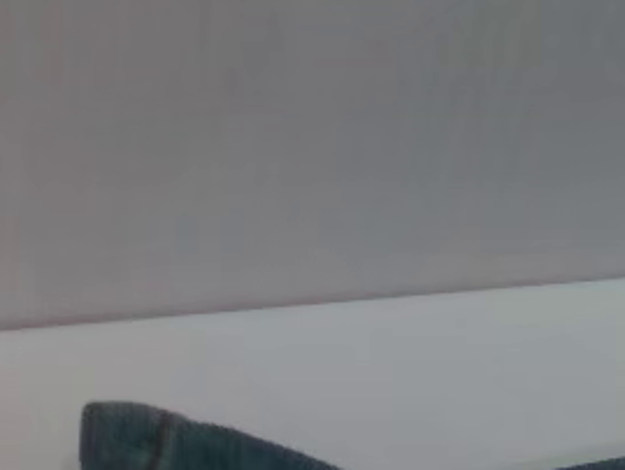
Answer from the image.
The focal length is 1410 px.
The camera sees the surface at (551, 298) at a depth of 0.378 m.
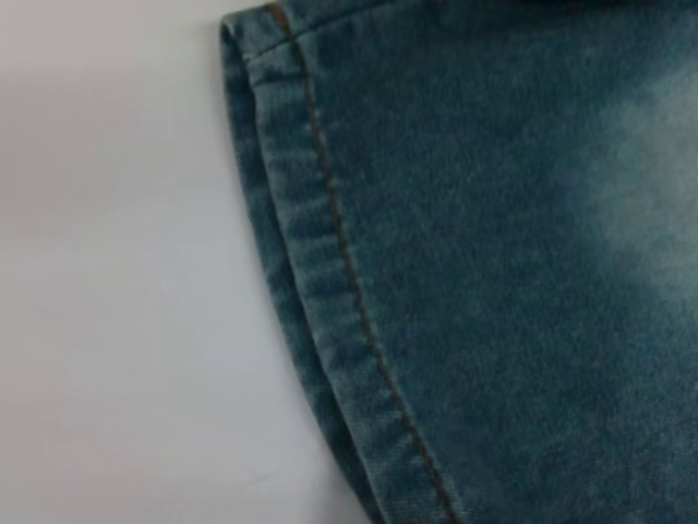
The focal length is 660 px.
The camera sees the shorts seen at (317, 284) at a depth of 0.193 m.
